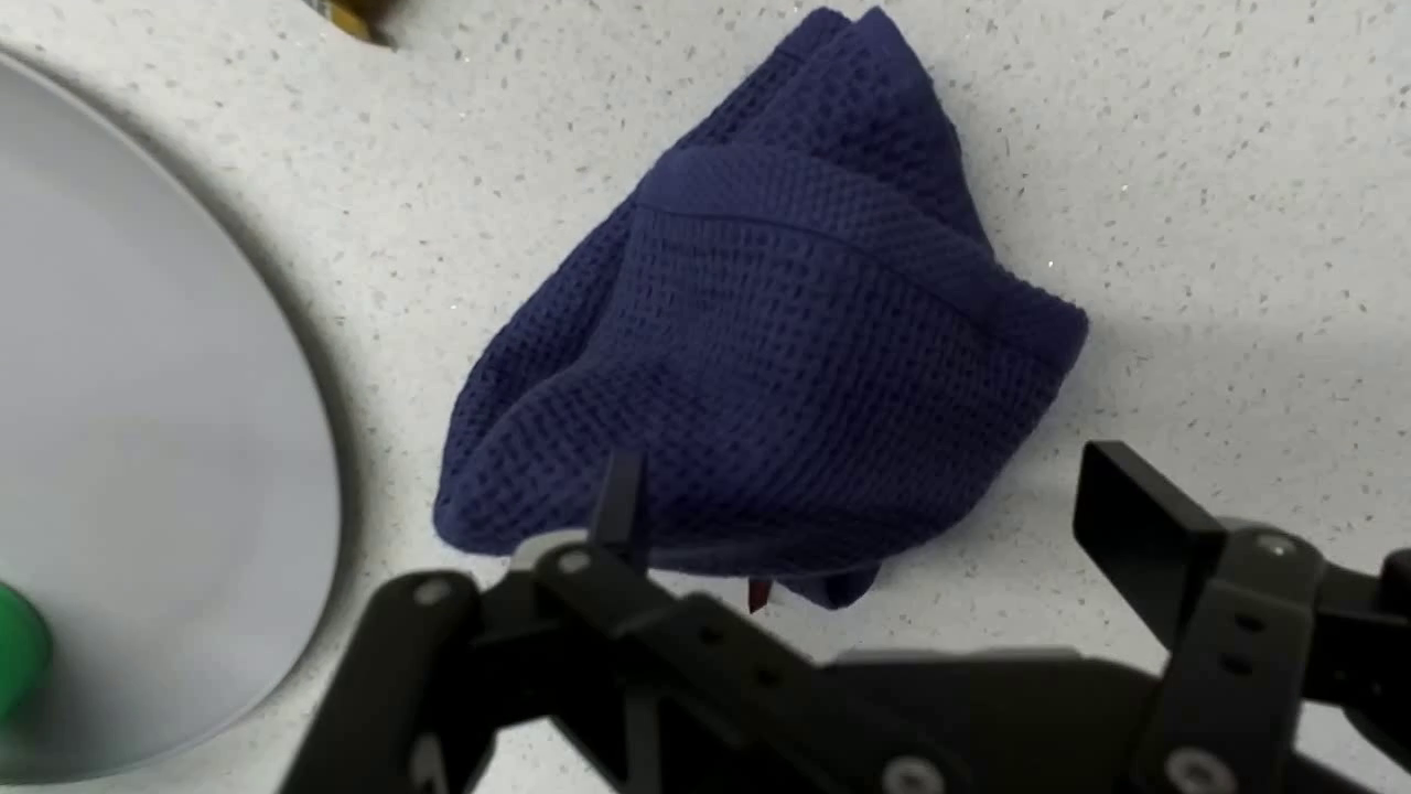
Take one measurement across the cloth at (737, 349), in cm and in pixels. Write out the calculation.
Physical span: about 12.5 cm
Opposite edges: (607, 220), (926, 538)
Span in the image = sqrt((926 - 607)^2 + (538 - 220)^2) = 450 px
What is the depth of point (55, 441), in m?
0.262
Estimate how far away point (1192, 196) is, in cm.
24.7
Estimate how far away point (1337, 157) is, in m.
0.243
